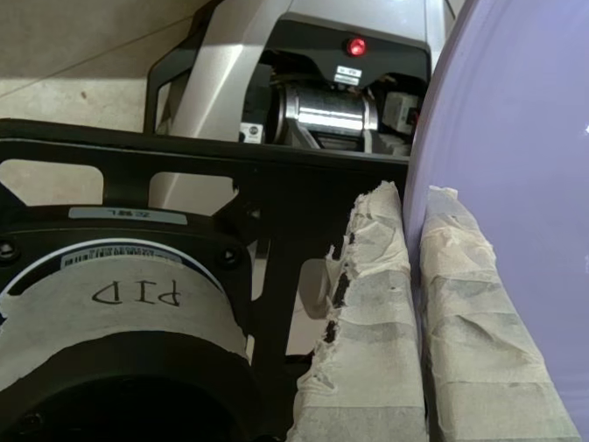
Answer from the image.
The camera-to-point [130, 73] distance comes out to 0.961 meters.
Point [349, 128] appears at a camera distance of 0.882 meters.
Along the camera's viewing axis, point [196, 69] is 0.816 meters out.
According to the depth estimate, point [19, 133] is 0.237 meters from the camera.
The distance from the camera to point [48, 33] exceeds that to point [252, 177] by 0.650 meters.
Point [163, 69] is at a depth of 0.824 meters.
